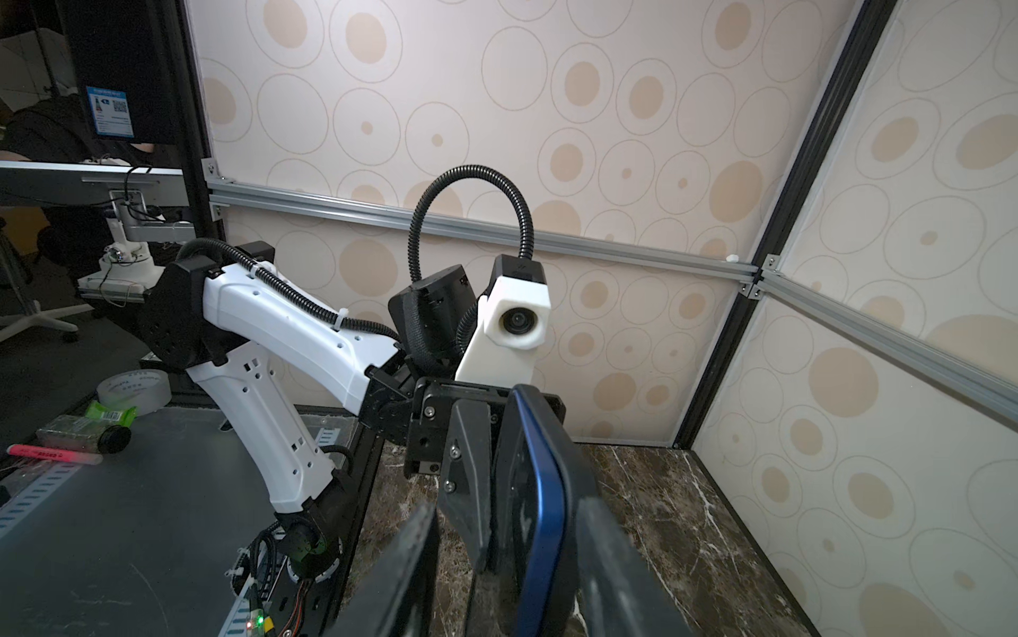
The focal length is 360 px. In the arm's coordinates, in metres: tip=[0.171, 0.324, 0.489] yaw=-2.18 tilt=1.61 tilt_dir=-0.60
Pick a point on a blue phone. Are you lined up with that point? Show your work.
Blue phone: at (544, 496)
Where the gripper would land if it went straight down: below the image
Gap right in the image ~ 0.010 m
Gap up in the image ~ 0.005 m
Image right, in the arm's axes = (cos(yaw), sin(yaw)) = (cos(-2.18), sin(-2.18)) = (-0.572, -0.820)
Image up, in the arm's axes = (-sin(yaw), cos(yaw)) = (0.820, -0.572)
Move = gap right * image right + gap up * image up = 0.010 * (-0.572, -0.820) + 0.005 * (0.820, -0.572) = (-0.002, -0.011) m
New position = tip + move = (0.171, 0.324) + (-0.002, -0.011) = (0.169, 0.313) m
Distance to move = sqrt((-0.002)**2 + (-0.011)**2) = 0.011 m
Lined up (within 0.02 m)? 0.011 < 0.02, so yes
